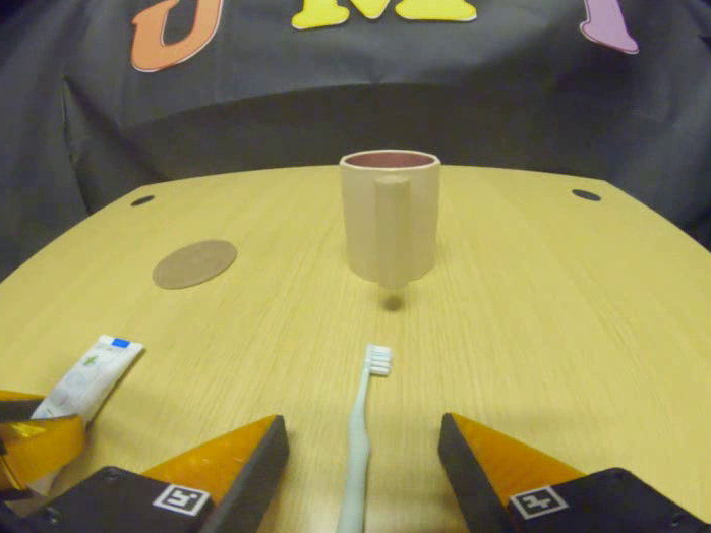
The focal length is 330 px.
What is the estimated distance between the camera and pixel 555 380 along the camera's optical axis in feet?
0.519

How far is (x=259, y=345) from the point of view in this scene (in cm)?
20.5

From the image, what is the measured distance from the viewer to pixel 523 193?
1.379 feet

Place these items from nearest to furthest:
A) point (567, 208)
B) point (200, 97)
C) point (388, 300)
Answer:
point (388, 300)
point (567, 208)
point (200, 97)

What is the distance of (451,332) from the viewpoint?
0.205 meters

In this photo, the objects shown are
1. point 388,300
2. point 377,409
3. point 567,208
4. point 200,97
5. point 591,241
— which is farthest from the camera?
point 200,97

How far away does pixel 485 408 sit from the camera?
5.95 inches

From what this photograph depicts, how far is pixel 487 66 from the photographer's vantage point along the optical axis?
1.389 feet

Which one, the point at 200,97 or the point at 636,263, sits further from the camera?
the point at 200,97

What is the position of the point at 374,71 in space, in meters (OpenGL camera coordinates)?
(0.030, 0.388, -0.473)

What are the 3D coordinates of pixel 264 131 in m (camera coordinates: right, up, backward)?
(-0.176, 0.298, -0.566)

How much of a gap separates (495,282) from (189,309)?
0.831 ft

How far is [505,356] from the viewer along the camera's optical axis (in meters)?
0.182

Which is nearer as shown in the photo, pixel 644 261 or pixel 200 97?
pixel 644 261

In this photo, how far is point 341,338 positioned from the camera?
0.207 meters

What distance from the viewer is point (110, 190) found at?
66.5cm

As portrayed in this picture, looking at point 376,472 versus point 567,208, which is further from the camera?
point 567,208

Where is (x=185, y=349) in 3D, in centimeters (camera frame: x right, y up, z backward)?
(-12.3, -6.5, -20.4)

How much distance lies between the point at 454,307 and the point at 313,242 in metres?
0.161

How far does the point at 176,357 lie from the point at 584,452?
26.6cm

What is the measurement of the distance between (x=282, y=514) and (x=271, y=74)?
2.251ft

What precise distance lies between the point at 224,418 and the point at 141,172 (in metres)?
0.747

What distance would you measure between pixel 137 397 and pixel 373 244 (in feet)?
0.682
